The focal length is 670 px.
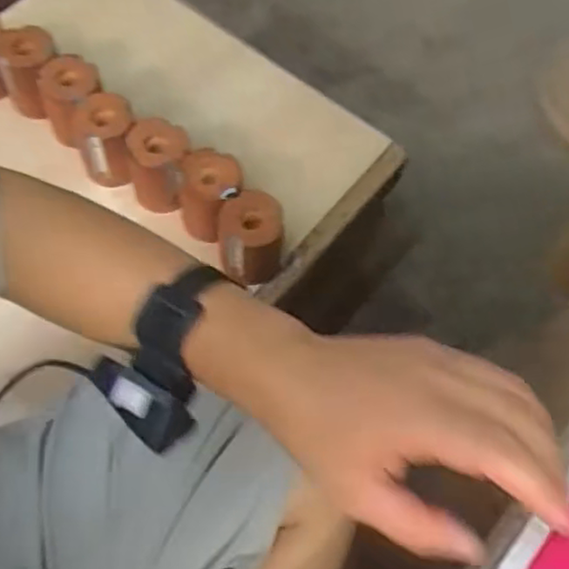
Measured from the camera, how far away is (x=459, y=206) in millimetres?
1443

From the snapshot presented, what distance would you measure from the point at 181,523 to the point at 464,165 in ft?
3.602

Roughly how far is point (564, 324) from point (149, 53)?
0.929 meters

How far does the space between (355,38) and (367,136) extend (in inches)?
29.90

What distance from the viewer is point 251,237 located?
0.776 metres

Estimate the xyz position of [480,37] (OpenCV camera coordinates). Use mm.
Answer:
(452, -569, 1554)

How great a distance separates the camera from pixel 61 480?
1.732 ft

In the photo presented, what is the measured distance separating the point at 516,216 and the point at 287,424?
1.159 metres

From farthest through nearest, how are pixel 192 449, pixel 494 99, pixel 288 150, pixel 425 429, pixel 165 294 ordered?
pixel 494 99 → pixel 288 150 → pixel 192 449 → pixel 165 294 → pixel 425 429

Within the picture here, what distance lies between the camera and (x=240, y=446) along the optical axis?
0.522 metres

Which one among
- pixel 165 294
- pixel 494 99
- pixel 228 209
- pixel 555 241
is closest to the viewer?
pixel 165 294

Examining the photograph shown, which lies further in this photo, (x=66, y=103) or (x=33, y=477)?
(x=66, y=103)

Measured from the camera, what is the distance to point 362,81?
154.6cm

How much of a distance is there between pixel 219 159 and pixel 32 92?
26.0 cm

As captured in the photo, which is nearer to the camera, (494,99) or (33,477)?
(33,477)

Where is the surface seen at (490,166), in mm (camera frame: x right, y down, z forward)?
(428, -245, 1407)

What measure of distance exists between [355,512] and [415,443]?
51 millimetres

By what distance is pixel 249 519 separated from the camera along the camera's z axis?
53.0cm

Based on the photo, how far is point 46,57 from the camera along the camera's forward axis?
33.32 inches

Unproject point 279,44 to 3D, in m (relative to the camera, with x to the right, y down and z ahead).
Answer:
(-0.012, -0.558, 1.558)

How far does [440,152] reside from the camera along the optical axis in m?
1.442

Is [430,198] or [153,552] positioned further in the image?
[430,198]

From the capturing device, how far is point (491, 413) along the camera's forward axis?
1.020 feet
